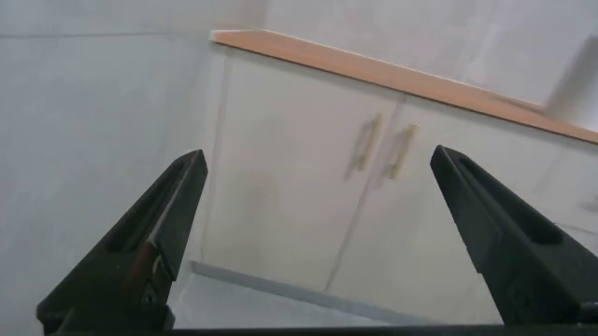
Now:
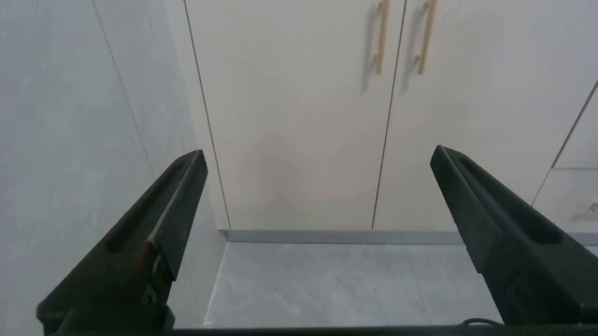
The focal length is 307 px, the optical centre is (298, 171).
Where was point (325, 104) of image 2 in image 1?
[313, 180]
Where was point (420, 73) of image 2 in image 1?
[391, 178]
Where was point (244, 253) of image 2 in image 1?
[206, 287]
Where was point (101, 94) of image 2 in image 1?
[146, 143]
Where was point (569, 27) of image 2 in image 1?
[504, 174]
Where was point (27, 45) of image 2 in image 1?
[115, 108]
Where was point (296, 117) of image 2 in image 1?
[287, 184]
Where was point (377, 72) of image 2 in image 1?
[360, 169]
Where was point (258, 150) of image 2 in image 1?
[247, 202]
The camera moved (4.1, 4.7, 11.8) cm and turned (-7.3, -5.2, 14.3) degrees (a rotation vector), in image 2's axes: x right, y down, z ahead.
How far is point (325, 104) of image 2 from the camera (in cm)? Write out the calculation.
In image 1: (313, 180)
Lens distortion: small
With the camera's turn undone = (313, 180) rotated by (7.3, 5.2, -14.3) degrees = (338, 134)
Parallax in y = 134 − 104 = 30 px
Pixels from centre = 134 − 171 = -37 px
Depth = (focal length × move down − pixels from centre × move ahead) ÷ parallax = (307 × 4.7 − (-37) × 11.8) ÷ 30 = (1442.9 − (-436.6)) ÷ 30 = 1879.5 ÷ 30 = 62.6 cm
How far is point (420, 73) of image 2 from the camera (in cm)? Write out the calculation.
In image 1: (391, 178)
Lens distortion: small
With the camera's turn undone = (391, 178) rotated by (7.3, 5.2, -14.3) degrees = (417, 111)
Parallax in y = 111 − 73 = 38 px
Pixels from centre = 111 − 171 = -60 px
Depth = (focal length × move down − pixels from centre × move ahead) ÷ parallax = (307 × 4.7 − (-60) × 11.8) ÷ 38 = (1442.9 − (-708)) ÷ 38 = 2150.9 ÷ 38 = 56.6 cm
